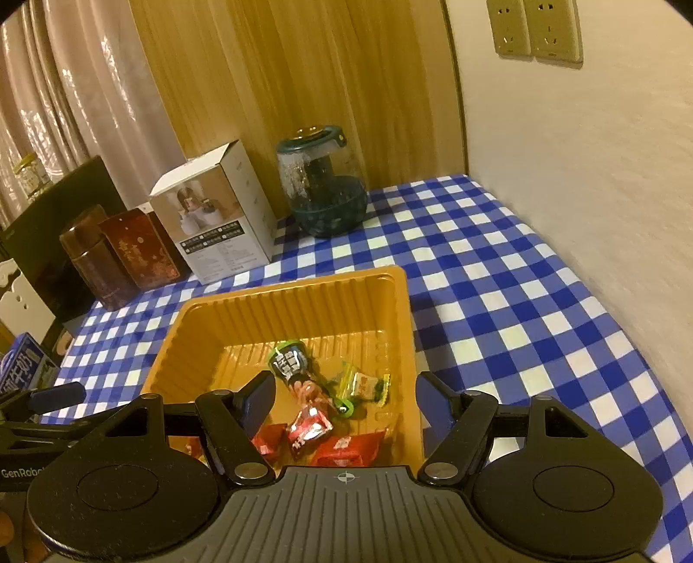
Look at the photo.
Determine whether the surface at (420, 126) is positioned at a distance of less than 0.91 m from the camera. Answer yes or no.
Answer: Yes
How far into the scene is the surface at (191, 377), counting from the camera? Answer in meters. Roughly is fine.
Answer: In this image, the depth of the surface at (191, 377) is roughly 0.34 m.
Estimate, in the real 3D scene, the distance from the surface at (595, 236) to the surface at (260, 228). Answer in meters. Roughly is fine.
Answer: The surface at (595, 236) and the surface at (260, 228) sit about 0.47 m from each other.
From where this photo was taken, how far away is the surface at (260, 228)? Answer in meters. Roughly is fine.
Answer: The range from the camera to the surface at (260, 228) is 0.49 m.
Give an estimate of the distance between the surface at (231, 259) and the surface at (420, 126). Answer in meters. Roughly is fine.
Answer: Between the surface at (231, 259) and the surface at (420, 126), the distance is 0.40 m.
